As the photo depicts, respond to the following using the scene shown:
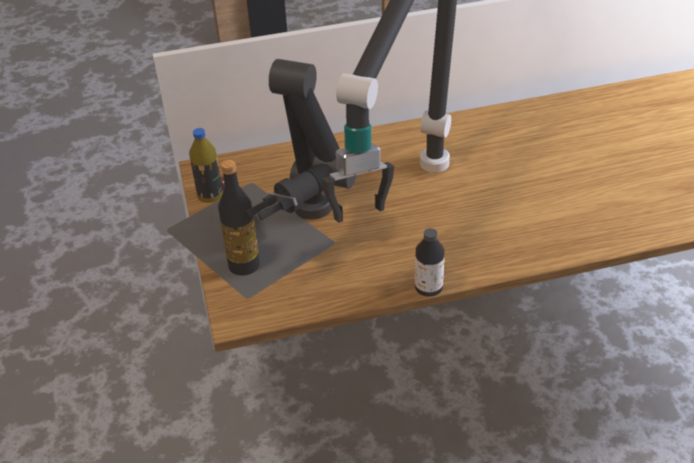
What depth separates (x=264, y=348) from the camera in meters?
3.036

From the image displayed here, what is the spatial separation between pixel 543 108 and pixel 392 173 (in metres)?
0.895

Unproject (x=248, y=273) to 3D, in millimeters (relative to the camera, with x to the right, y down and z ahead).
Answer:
(-233, 98, 2100)

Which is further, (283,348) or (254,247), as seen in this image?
(283,348)

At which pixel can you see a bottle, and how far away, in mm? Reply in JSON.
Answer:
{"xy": [237, 225], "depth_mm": 1999}

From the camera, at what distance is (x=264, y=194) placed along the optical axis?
2.328 meters

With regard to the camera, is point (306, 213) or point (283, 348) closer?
point (306, 213)

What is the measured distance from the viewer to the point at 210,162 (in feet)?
7.328

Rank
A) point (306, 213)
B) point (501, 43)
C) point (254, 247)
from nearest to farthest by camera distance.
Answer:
point (254, 247), point (306, 213), point (501, 43)

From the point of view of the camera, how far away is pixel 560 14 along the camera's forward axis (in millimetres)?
2515

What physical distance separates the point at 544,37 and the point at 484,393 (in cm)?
112.2

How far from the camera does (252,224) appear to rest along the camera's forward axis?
203.1 cm

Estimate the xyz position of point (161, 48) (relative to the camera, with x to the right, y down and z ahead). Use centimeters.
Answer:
(-95.5, -94.0, 458.6)

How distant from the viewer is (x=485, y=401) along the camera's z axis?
111.59 inches

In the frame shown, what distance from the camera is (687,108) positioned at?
8.357ft

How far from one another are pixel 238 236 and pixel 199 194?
0.328m

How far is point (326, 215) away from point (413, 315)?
98.0cm

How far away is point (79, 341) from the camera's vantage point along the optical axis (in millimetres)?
3092
